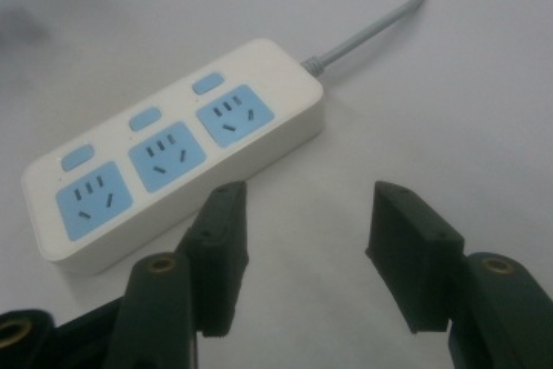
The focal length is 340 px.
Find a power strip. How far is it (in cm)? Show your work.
Pixel: (128, 179)
Edge pixels: (36, 235), (303, 68)
Span in pixels = √((303 - 36)² + (235 - 68)²) = 315 px
True span ≈ 16.6 cm
Depth = focal length · true span / span in pixels = 340 · 16.6 / 315 = 17.9 cm
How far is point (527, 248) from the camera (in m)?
0.160
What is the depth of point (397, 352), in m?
0.146
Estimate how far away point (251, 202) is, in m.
0.190
